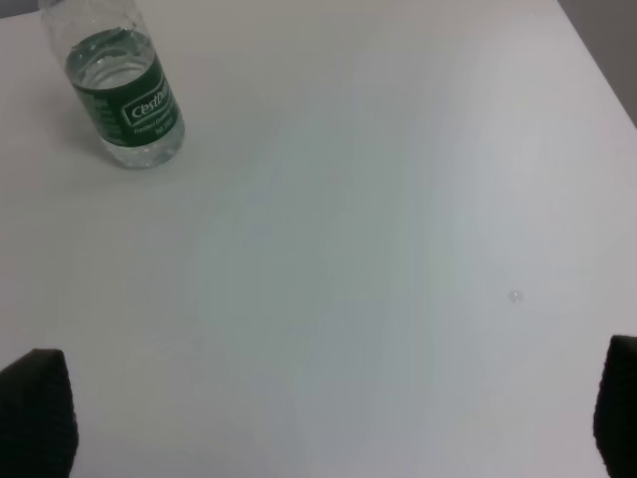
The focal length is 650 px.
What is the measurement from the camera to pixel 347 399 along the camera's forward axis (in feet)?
1.19

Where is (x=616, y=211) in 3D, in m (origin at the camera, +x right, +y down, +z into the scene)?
(0.193, -0.018, 0.426)

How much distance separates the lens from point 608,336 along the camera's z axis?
1.226 ft

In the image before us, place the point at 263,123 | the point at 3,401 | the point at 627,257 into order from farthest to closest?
the point at 263,123
the point at 627,257
the point at 3,401

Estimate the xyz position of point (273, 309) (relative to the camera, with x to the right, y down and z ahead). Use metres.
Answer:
(-0.028, 0.044, 0.400)

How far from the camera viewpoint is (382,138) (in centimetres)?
48.0

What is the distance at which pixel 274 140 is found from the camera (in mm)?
487

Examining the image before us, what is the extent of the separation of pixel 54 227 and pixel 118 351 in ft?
0.38

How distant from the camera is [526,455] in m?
0.34

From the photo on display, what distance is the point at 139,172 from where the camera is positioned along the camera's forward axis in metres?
0.48

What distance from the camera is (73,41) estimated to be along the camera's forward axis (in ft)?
1.31

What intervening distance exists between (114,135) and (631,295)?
13.65 inches

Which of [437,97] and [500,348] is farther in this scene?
[437,97]

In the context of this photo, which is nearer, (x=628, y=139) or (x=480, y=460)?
(x=480, y=460)

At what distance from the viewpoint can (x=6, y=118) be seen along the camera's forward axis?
523 mm

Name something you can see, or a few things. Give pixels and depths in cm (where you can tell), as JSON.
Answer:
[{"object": "bottle", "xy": [121, 96], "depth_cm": 41.9}, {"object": "clear beverage", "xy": [137, 149]}]

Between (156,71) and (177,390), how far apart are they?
206 millimetres

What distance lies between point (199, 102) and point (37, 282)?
0.616ft
